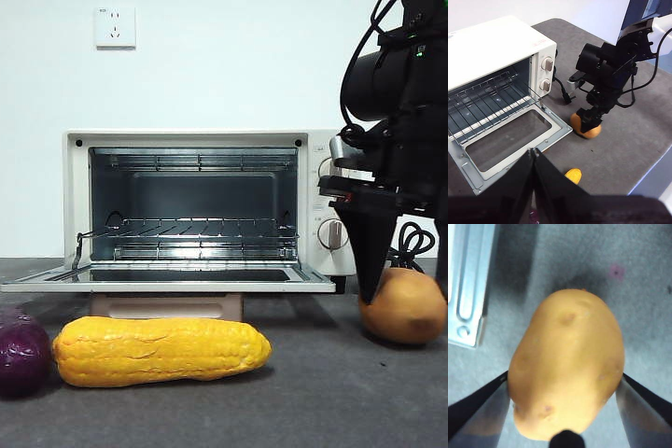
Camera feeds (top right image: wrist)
| the cream-white oven seen at column 474, row 50 lateral offset from the gripper axis | 14 cm left |
| the cream-white oven seen at column 474, row 50 up/down from approach axis (gripper frame) | 3 cm up |
| forward distance from the gripper tips along the tool axis to the cream-white oven seen at column 474, row 50 | 42 cm |
